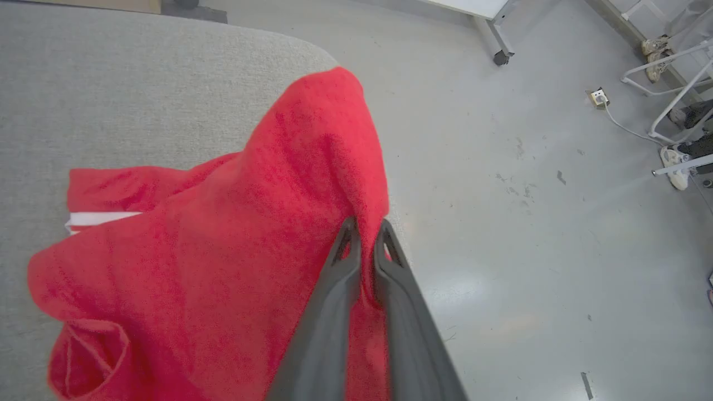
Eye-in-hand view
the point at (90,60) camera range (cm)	21.5
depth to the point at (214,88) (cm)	24.8
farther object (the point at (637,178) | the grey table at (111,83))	point at (637,178)
